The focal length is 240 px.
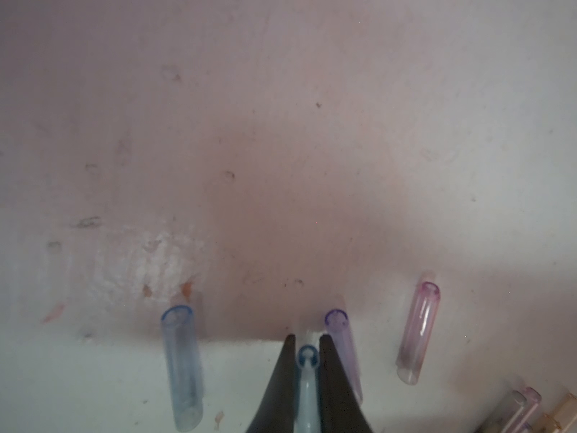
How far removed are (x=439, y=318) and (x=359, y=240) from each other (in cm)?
6.2

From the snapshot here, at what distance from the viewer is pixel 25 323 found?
0.08 m

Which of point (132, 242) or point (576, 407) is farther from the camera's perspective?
point (576, 407)

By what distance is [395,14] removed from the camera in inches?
2.74

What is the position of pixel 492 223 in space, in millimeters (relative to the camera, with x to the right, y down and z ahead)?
(90, 3, 100)

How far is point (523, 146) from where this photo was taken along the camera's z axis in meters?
0.09

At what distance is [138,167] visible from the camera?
0.07 metres

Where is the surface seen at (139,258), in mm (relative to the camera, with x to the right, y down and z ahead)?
(-47, 13, 82)

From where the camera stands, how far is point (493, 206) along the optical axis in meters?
0.10

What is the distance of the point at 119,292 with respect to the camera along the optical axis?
0.277 feet

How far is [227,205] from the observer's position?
0.08 m

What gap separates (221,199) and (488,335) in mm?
151

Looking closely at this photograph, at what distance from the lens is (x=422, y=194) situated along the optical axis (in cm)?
9.0

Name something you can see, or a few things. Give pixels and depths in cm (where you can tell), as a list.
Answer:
- pink cover (419, 332): 11.3 cm
- bluish protective cover (308, 361): 9.5 cm
- blue cover (181, 367): 9.8 cm
- lavender cover (343, 356)

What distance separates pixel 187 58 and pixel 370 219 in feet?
0.25

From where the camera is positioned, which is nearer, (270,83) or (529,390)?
(270,83)
